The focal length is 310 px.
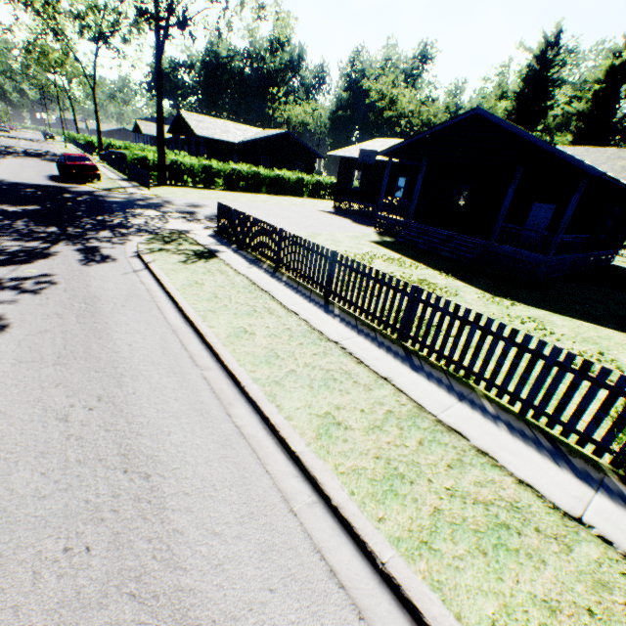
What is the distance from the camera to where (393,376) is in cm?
532

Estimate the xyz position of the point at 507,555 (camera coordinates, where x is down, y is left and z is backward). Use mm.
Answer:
(2248, -1803, -2906)

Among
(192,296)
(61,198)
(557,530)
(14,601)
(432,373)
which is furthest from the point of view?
(61,198)

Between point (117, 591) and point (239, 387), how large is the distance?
2.52m

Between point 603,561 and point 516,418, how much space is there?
1981 mm

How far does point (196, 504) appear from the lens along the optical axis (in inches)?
119

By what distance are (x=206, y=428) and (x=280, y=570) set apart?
1.77 meters

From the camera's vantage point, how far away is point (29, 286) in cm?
657

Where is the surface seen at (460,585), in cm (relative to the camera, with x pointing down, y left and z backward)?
(228, -123, -262)

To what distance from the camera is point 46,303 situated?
237 inches

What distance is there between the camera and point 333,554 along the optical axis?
281cm

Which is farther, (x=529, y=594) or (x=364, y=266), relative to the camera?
(x=364, y=266)

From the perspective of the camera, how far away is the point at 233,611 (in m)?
2.35

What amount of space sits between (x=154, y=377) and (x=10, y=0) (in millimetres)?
63195

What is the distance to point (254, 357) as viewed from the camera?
17.1 feet

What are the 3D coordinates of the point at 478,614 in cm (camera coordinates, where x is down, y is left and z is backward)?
(237, -130, -246)

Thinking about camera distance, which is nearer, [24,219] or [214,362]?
[214,362]

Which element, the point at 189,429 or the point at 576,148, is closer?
the point at 189,429

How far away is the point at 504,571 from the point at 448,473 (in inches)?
38.3

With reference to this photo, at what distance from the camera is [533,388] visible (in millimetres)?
4777

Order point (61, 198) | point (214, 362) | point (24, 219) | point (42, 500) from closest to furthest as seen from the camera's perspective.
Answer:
point (42, 500) < point (214, 362) < point (24, 219) < point (61, 198)

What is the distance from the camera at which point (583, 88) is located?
7088 centimetres

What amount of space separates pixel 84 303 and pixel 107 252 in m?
3.58
